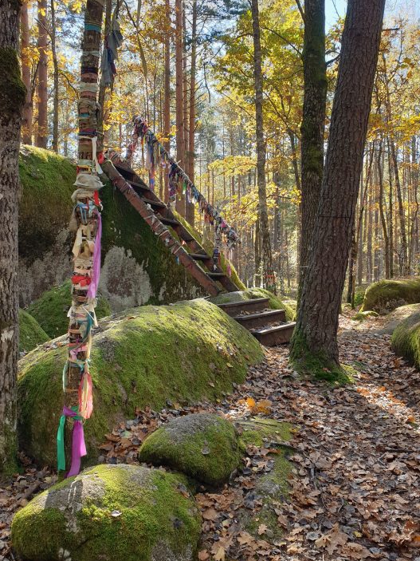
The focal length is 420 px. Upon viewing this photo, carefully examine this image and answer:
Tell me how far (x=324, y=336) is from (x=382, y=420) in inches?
63.8

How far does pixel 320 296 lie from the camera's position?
6.41 meters

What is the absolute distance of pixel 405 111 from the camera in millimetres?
19750

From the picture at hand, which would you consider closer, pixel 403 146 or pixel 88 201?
pixel 88 201

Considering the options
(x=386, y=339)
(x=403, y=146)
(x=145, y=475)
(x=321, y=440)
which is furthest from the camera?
(x=403, y=146)

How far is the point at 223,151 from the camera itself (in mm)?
38842

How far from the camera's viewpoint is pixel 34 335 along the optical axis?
5668 millimetres

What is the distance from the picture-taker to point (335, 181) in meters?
6.19

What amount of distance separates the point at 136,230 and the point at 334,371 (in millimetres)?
4822

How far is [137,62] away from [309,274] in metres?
20.4

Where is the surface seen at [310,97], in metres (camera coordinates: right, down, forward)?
(1.82, -3.31, 7.58)

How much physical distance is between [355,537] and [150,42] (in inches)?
716

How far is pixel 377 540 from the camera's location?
10.2 feet

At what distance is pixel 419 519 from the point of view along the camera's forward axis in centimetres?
336

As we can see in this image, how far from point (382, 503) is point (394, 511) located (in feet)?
0.36

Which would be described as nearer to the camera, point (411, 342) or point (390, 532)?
point (390, 532)

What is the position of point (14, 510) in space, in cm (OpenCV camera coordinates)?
(-148, 174, 320)

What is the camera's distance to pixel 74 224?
320cm

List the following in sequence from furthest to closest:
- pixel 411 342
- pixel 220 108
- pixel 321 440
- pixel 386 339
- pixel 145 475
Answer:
pixel 220 108, pixel 386 339, pixel 411 342, pixel 321 440, pixel 145 475

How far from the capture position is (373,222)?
37.6 meters

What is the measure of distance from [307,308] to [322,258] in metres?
0.82

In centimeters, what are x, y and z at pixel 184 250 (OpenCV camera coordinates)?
(-50, -58, 817)

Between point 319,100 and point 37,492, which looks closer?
point 37,492
